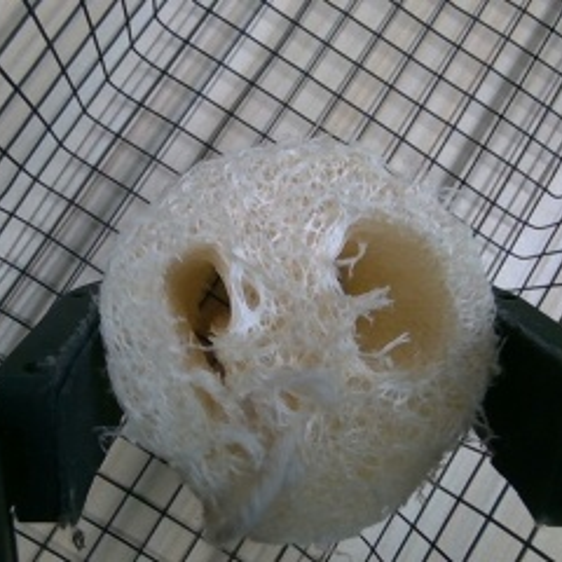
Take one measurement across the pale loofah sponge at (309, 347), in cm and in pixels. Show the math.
Real size ≈ 5.0 cm
Endpoints: (176, 185), (420, 482)
Apparent size = √((420 − 176)² + (482 − 185)²) = 384 px
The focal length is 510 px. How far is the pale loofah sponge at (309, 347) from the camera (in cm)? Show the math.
Depth = focal length × real size / apparent size = 510 × 5.0 / 384 = 6.6 cm
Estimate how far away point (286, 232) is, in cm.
6.7
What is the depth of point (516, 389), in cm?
7.8
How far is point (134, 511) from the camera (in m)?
0.156
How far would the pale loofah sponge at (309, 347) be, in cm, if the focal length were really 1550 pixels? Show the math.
Depth = focal length × real size / apparent size = 1550 × 5.0 / 384 = 20.2 cm
